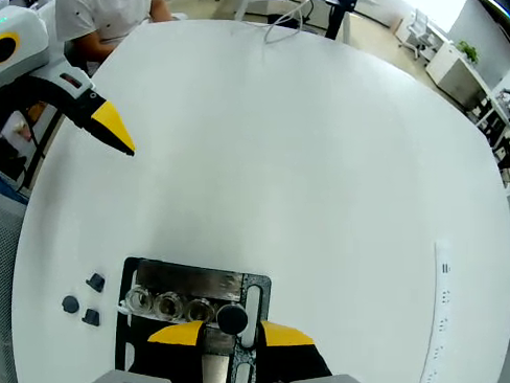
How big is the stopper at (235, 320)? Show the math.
Actual span ≈ 1.9 cm
Opposite edges: (216, 320), (247, 320)
Span in the image = 247 - 216 = 31 px
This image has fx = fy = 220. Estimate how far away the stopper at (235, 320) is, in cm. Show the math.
Distance from the camera = focal length * actual span / span in the image = 220 * 1.9 / 31 = 13.5 cm
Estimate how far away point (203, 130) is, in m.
0.24
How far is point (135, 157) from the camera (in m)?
0.23
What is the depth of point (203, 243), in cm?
20.7
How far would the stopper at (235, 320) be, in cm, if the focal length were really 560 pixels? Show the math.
Distance from the camera = focal length * actual span / span in the image = 560 * 1.9 / 31 = 34.3 cm
